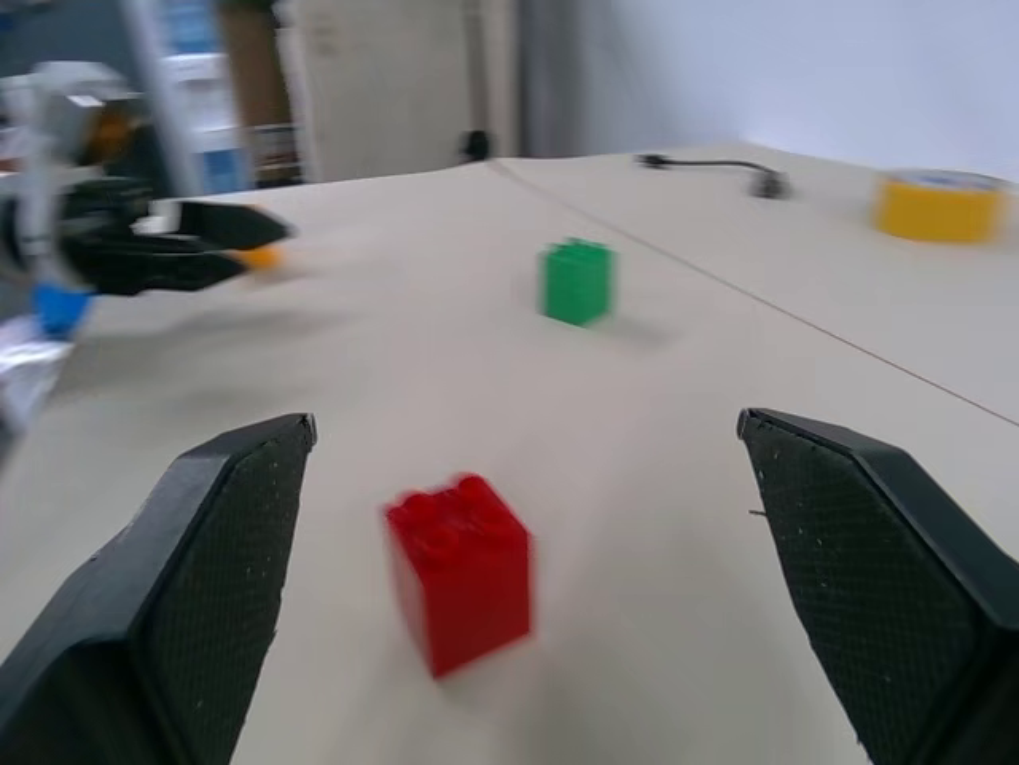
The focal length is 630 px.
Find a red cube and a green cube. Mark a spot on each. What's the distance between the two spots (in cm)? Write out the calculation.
Red cube: at (457, 542), depth ≈ 15.7 cm
Green cube: at (575, 266), depth ≈ 35.6 cm
Difference across the image ≈ 11.7 cm
Depth difference = 35.6 - 15.7 = 19.9 cm
Total distance = sqrt(difference across the image^2 + depth difference^2) = sqrt(11.7^2 + 19.9^2) = 23.1 cm
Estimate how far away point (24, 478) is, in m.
0.255
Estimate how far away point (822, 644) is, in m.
0.078
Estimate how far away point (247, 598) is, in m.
0.074
